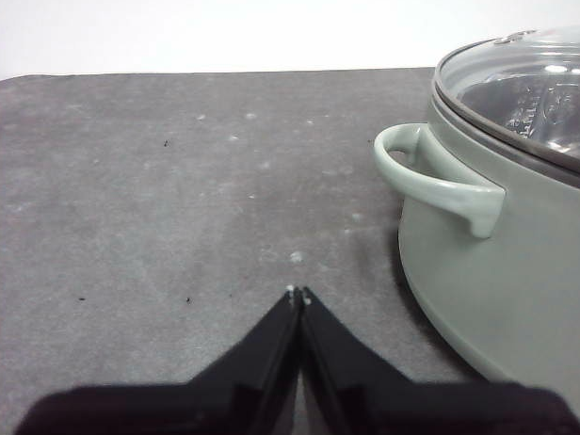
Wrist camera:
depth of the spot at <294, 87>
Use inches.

Approx. 26.6 in.

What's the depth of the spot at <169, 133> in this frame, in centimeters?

Approx. 53.4 cm.

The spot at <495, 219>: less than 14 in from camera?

Yes.

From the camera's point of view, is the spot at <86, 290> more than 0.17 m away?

Yes.

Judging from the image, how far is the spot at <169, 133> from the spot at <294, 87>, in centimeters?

Approx. 23.4 cm.

